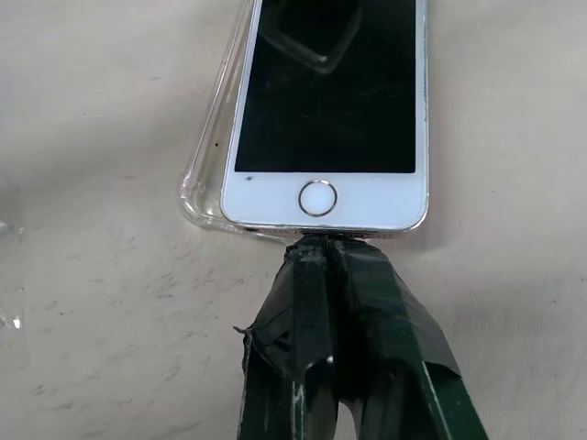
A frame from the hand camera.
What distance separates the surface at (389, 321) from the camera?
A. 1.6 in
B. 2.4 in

B

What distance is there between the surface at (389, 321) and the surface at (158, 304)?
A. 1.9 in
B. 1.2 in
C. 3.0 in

C

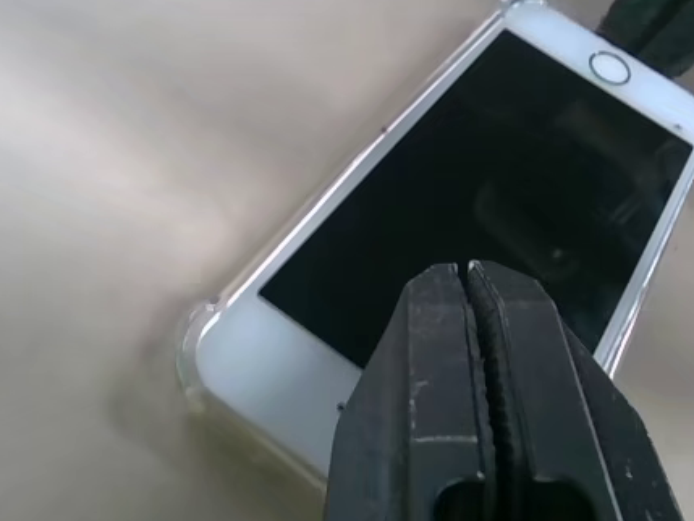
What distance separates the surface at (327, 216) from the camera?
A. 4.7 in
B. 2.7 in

A

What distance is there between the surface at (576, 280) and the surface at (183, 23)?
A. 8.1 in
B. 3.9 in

B

